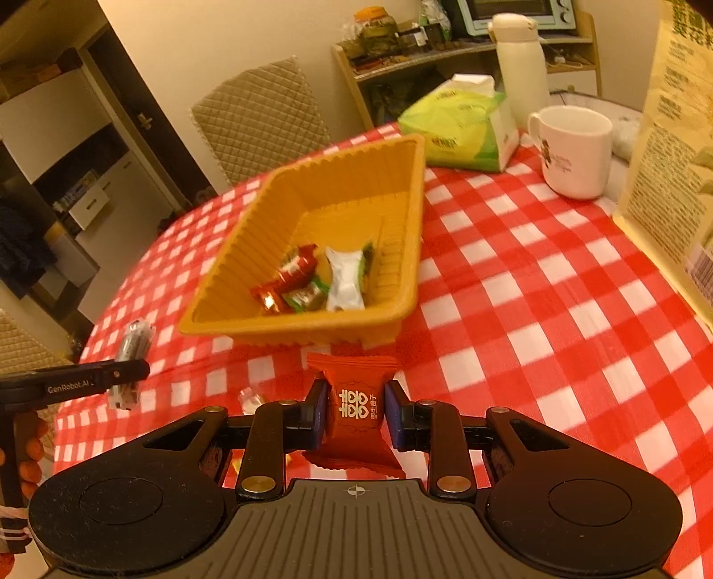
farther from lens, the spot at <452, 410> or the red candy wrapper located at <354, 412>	the red candy wrapper located at <354, 412>
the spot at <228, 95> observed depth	93.2 centimeters
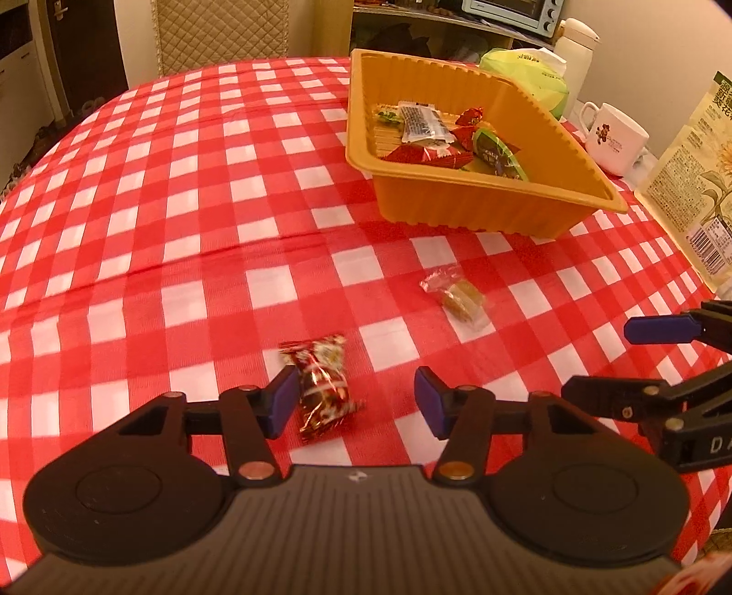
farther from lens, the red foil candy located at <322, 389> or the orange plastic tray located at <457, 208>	the orange plastic tray
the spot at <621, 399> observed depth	10.7 centimeters
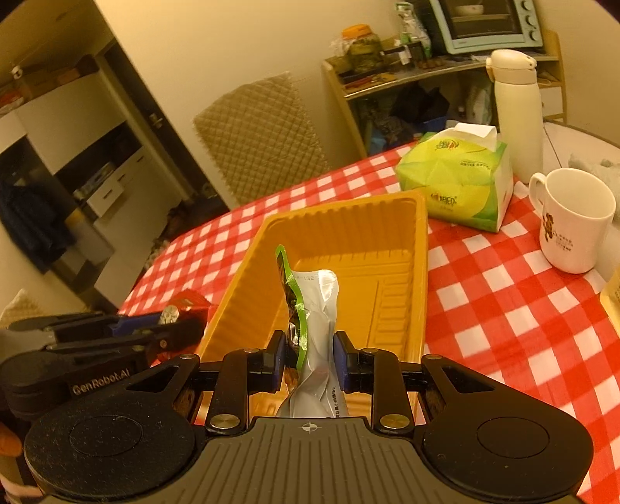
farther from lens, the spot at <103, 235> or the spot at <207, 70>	the spot at <103, 235>
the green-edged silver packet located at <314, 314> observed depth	13.3 centimeters
